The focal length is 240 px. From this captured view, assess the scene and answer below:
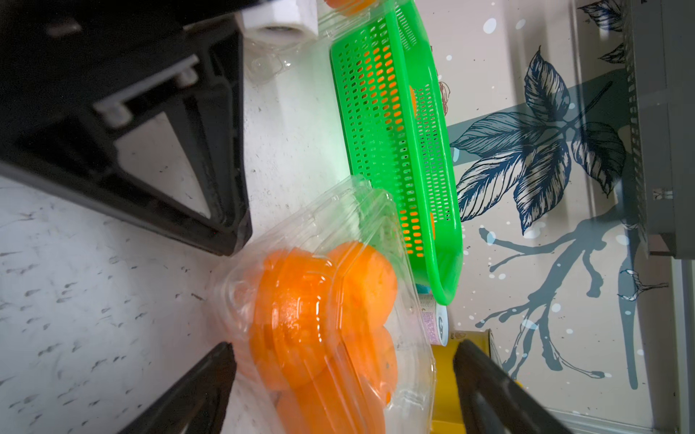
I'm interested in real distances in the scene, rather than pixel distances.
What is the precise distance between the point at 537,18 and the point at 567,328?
0.583 meters

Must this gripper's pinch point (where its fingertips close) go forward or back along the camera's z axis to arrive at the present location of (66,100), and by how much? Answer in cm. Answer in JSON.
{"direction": "back", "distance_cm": 5.2}

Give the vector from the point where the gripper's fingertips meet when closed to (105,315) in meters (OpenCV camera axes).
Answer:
(-0.108, -0.008, 0.014)

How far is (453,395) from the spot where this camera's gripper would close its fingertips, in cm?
39.6

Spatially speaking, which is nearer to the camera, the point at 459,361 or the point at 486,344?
the point at 459,361

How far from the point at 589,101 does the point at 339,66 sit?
467 millimetres

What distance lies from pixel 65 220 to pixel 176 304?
59 mm

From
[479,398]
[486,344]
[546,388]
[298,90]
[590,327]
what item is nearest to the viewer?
[479,398]

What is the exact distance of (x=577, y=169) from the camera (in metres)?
0.465

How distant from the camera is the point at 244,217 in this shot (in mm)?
107

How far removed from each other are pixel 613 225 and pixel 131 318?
69.6 cm

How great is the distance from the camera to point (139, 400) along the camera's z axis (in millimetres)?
115

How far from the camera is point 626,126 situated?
0.422 meters

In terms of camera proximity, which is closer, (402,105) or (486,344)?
(402,105)

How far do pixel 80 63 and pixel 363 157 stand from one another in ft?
0.911

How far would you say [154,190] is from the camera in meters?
0.065

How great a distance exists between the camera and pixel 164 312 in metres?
0.128

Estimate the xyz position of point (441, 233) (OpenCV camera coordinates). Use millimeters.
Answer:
(183, 34, 466)

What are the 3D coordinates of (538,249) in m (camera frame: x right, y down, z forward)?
(0.412, 0.070, 0.520)

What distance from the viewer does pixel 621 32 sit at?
0.401 m

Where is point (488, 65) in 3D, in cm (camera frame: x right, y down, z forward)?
(29.0, -28.1, 49.2)

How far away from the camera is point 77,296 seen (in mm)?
102

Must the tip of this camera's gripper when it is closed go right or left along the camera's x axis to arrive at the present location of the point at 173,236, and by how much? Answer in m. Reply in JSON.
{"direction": "left", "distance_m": 0.056}

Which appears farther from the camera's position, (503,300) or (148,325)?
(503,300)

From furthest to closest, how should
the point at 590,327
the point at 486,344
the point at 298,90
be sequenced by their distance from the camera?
the point at 590,327, the point at 486,344, the point at 298,90

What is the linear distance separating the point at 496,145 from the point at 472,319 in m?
0.396

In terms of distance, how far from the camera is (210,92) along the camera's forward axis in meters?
0.079
